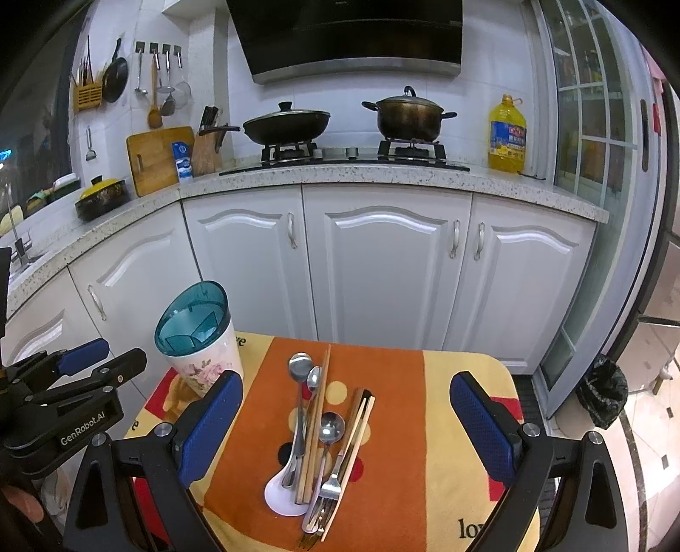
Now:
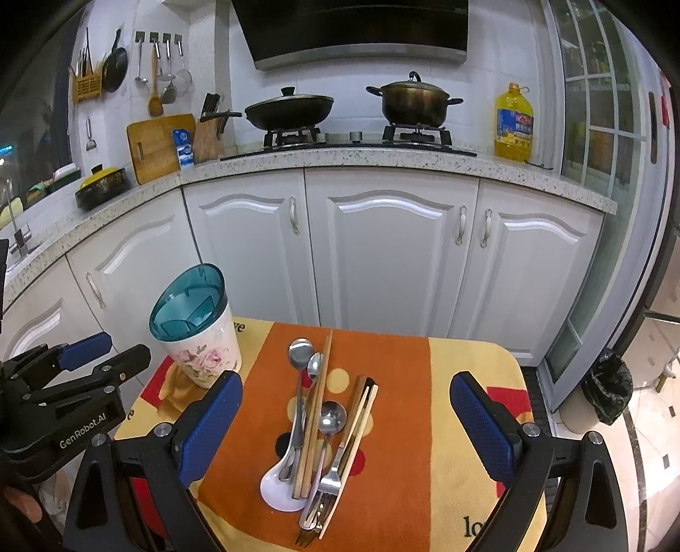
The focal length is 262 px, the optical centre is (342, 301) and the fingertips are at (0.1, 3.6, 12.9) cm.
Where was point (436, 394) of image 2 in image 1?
[430, 405]
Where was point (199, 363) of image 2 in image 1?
[203, 377]
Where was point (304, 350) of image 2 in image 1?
[303, 364]
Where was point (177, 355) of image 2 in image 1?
[182, 369]
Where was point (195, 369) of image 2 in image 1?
[199, 382]
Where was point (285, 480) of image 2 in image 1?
[288, 487]
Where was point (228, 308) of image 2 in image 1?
[231, 324]
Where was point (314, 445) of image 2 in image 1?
[315, 453]
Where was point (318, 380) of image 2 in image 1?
[317, 392]
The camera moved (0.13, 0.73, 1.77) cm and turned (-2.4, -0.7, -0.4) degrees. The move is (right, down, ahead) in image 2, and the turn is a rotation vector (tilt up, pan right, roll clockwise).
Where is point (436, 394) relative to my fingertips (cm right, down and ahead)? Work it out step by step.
Match in image 1: (430, 405)
Lens distortion: too large to triangulate
Depth ≈ 31.9 cm
Right of the camera ≈ 12.6 cm
Down from the camera ≈ 12.5 cm
Offset = (right, down, depth) − fingertips = (12.6, 12.5, 31.9) − (0.1, 3.6, 12.9) = (12.5, 8.9, 19.0) cm
Between the fingers? no
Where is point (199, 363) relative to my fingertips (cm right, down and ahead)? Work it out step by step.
Match in image 1: (203, 377)
Lens distortion: too large to triangulate
Depth ≈ 29.5 cm
Right of the camera ≈ -18.4 cm
Down from the camera ≈ 8.0 cm
Offset = (right, down, depth) − fingertips = (-18.4, 8.0, 29.5) − (0.1, 3.6, 12.9) = (-18.5, 4.4, 16.6) cm
Between the fingers? no
